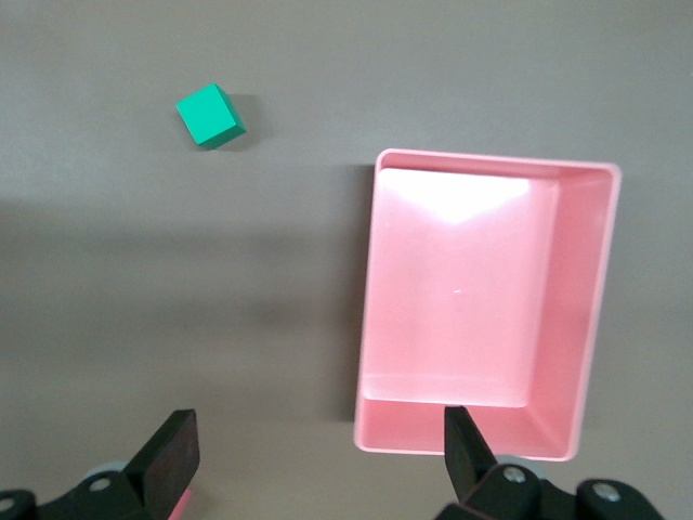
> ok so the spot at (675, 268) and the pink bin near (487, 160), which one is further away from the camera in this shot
I think the spot at (675, 268).
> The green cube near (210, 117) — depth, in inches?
The camera is 17.6 inches from the green cube near (210, 117).
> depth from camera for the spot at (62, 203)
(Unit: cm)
Roughly 50.6 centimeters from the viewpoint.
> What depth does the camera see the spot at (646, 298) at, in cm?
Roughly 52.8 centimeters from the viewpoint.
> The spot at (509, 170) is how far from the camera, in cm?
46.3 centimeters or so.
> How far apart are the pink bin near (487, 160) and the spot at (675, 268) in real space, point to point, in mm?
I get 315 millimeters.
